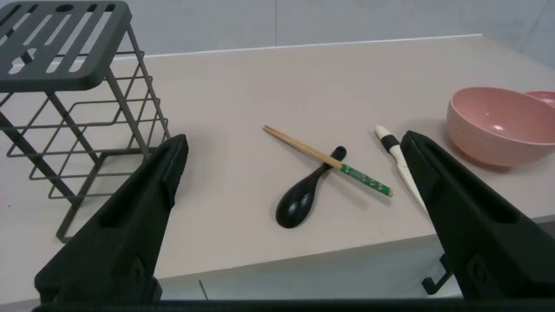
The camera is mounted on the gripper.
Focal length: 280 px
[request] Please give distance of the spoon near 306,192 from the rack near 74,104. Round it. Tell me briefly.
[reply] roughly 45 cm
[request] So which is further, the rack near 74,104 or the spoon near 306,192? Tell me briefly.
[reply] The farther one is the rack.
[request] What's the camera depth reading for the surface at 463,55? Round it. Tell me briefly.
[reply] Approximately 74 cm.
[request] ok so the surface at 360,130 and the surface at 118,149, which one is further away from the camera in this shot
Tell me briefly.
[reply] I'd go with the surface at 360,130.
